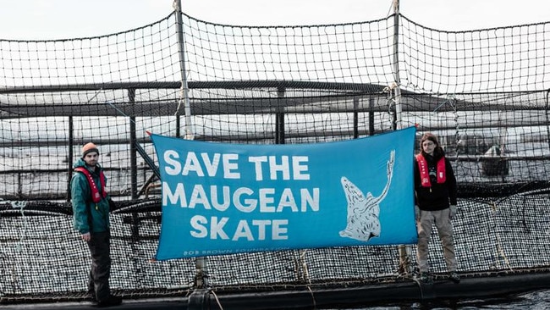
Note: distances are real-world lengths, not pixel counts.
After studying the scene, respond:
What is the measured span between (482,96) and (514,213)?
345 cm

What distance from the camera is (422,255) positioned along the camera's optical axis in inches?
278

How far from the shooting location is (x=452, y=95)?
736 cm

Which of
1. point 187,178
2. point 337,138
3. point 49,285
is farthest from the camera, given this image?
point 337,138

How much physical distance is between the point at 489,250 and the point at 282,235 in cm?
412

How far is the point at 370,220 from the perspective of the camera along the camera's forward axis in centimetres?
673

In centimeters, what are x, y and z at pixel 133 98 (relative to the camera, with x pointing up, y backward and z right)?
(91, -1007, -229)

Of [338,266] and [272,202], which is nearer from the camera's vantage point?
[272,202]

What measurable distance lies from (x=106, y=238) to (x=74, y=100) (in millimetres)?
5291

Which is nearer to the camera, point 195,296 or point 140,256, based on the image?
point 195,296

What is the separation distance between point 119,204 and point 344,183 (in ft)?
8.60

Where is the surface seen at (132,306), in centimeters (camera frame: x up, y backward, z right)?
(-153, -630, -144)

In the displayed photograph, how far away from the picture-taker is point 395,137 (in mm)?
6832

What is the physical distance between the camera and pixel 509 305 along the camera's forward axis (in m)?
6.77

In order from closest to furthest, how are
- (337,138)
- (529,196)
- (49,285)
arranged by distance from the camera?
(49,285) → (529,196) → (337,138)

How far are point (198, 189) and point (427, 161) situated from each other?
8.59ft

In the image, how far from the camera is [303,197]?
6.62 meters

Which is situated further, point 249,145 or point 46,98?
point 46,98

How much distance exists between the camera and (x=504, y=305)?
6.79m

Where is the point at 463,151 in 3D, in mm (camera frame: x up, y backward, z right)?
(212, -34594, 10468)

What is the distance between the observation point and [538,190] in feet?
26.4

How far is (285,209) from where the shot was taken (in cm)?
659

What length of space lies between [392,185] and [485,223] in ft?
16.8
